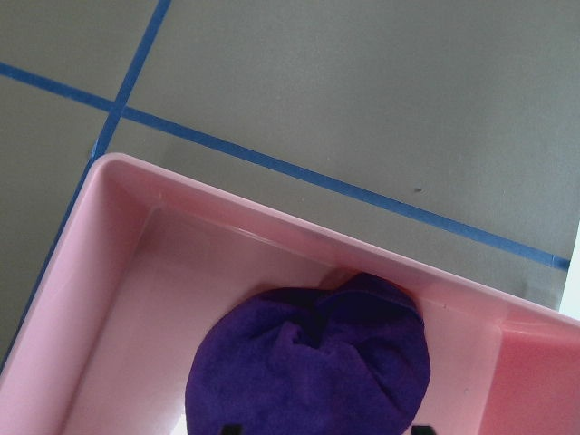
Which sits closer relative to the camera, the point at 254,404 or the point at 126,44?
the point at 254,404

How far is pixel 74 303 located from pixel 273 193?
166 millimetres

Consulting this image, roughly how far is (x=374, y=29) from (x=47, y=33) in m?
0.284

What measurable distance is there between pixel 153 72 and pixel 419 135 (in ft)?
0.771

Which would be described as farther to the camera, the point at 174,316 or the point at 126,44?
the point at 126,44

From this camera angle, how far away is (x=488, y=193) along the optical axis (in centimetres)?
36.4

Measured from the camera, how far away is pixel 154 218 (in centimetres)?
33.7

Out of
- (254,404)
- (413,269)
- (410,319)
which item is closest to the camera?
(413,269)

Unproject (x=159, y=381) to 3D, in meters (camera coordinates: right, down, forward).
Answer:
(-0.101, 0.126, 0.320)

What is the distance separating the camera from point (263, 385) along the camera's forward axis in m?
0.308

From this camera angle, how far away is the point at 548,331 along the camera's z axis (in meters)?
0.293

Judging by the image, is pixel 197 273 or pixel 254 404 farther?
pixel 197 273

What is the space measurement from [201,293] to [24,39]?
0.859 feet

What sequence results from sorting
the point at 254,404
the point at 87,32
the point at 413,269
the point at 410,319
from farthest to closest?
the point at 87,32
the point at 410,319
the point at 254,404
the point at 413,269

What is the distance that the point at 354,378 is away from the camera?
0.951 ft

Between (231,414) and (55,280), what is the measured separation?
147 mm

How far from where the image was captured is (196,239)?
337 mm

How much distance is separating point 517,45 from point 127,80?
0.352m

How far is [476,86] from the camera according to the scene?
377mm

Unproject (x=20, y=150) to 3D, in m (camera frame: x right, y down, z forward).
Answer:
(-0.220, -0.053, 0.340)

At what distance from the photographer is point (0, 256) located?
0.327 metres

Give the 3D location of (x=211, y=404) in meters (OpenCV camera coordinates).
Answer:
(-0.055, 0.131, 0.292)

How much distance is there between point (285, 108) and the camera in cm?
36.1
